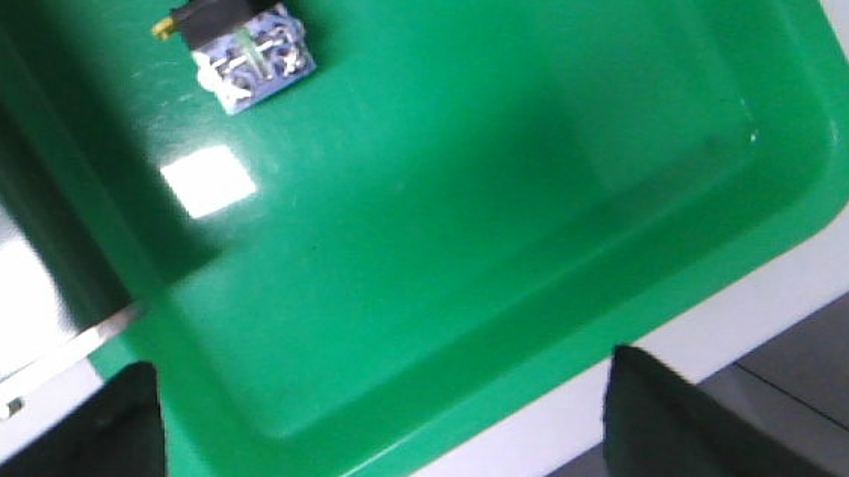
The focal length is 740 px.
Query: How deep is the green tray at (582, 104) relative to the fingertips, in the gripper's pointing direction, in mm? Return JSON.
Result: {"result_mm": 171}
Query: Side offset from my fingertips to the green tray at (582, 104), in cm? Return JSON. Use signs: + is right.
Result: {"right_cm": 7.0}
